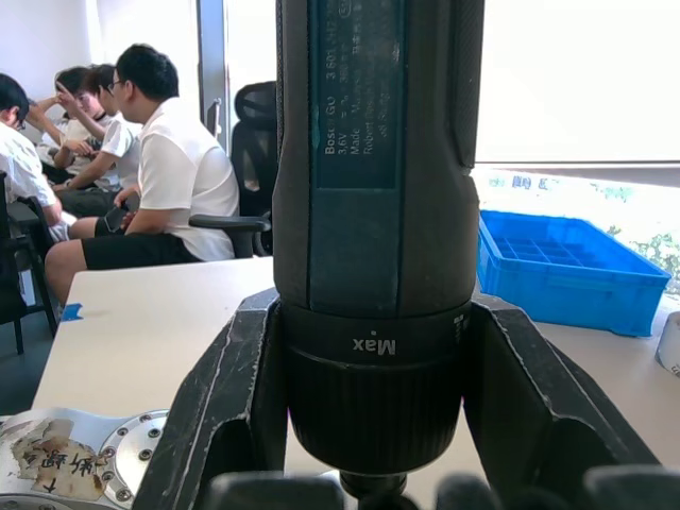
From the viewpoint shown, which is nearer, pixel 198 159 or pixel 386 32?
pixel 386 32

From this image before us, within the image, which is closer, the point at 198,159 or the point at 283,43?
the point at 283,43

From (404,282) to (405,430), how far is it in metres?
0.029

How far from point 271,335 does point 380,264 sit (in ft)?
0.077

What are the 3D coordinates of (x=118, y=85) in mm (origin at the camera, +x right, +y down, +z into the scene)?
(-737, -549, 1369)

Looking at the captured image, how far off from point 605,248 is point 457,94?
0.688 m

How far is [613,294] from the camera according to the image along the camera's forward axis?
19.30 inches

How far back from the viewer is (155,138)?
1270 millimetres

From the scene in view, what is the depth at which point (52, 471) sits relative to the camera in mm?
189

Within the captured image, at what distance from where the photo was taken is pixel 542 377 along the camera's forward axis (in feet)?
0.202

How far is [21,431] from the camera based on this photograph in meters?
0.202

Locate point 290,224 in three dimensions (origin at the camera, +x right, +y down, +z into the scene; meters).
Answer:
(-0.008, -0.004, 0.071)

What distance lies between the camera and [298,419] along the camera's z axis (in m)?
0.083

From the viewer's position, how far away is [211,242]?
1.323 meters

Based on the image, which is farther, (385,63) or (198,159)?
(198,159)

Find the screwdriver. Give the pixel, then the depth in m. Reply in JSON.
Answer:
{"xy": [372, 211], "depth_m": 0.067}

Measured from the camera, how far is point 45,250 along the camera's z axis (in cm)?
132.2

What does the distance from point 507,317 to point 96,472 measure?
212 mm
